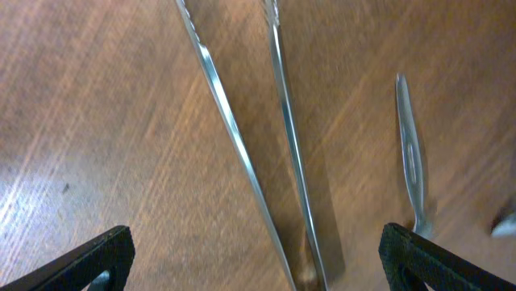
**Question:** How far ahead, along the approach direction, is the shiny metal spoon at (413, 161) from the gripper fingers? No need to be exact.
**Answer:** 3 in

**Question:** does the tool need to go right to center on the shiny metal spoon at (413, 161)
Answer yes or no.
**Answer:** Yes

